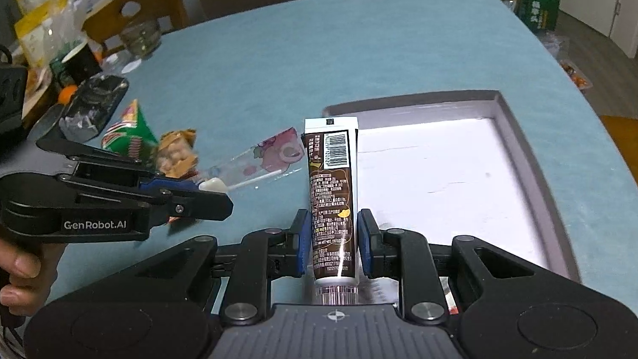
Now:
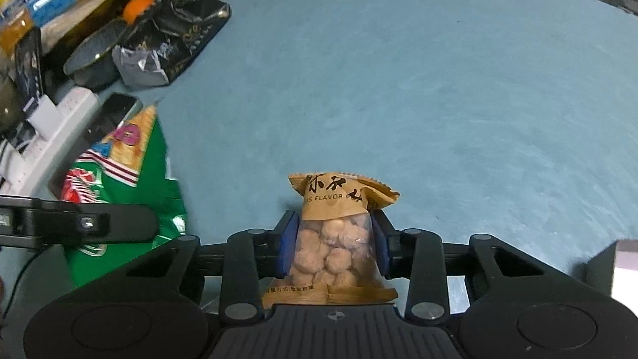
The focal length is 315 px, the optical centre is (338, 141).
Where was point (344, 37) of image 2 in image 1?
[193, 76]
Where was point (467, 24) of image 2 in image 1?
[267, 43]
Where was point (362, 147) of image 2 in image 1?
[200, 125]
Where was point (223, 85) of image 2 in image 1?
hidden
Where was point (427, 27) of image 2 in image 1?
[241, 54]
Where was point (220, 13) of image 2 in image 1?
[121, 85]
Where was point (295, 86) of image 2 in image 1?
[167, 110]
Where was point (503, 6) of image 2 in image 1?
[296, 22]
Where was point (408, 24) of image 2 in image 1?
[230, 56]
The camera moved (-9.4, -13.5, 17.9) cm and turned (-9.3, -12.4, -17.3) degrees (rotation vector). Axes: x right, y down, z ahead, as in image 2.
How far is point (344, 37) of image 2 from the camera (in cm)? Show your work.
Match in image 1: (193, 76)
Lens distortion: too large to triangulate
Depth by eye: about 33.6 cm
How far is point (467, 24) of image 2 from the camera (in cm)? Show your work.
Match in image 1: (267, 43)
Lens distortion: too large to triangulate
Depth by eye: about 32.5 cm
